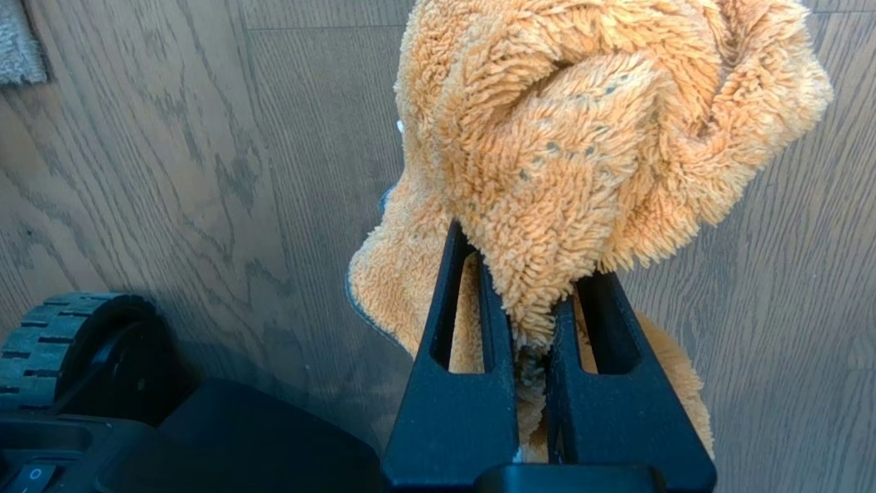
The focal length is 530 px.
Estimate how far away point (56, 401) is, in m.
0.369
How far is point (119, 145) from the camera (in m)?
0.426
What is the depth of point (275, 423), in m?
0.487
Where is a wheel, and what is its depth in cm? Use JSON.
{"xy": [58, 339], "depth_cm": 38.6}
